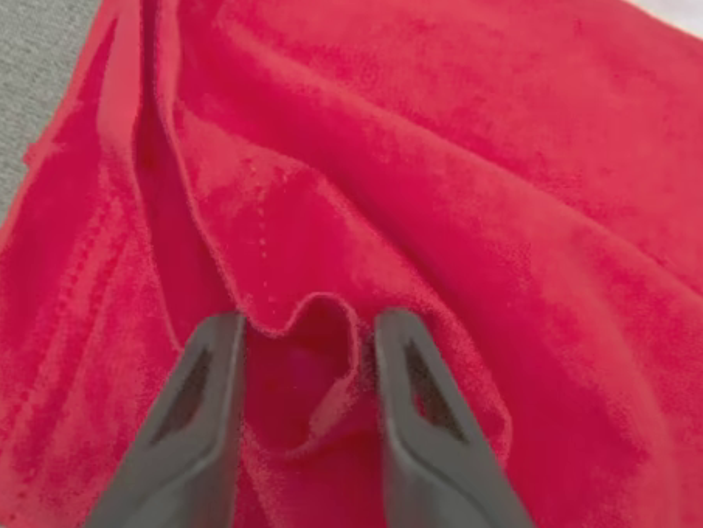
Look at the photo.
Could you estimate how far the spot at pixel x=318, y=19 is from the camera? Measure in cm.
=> 14.1
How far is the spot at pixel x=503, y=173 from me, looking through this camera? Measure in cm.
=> 12.7
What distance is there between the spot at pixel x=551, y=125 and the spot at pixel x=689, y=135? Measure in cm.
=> 2.7
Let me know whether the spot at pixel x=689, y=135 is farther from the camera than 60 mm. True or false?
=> True.
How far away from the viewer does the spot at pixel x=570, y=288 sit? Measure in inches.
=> 4.7
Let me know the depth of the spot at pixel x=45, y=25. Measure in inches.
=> 7.6
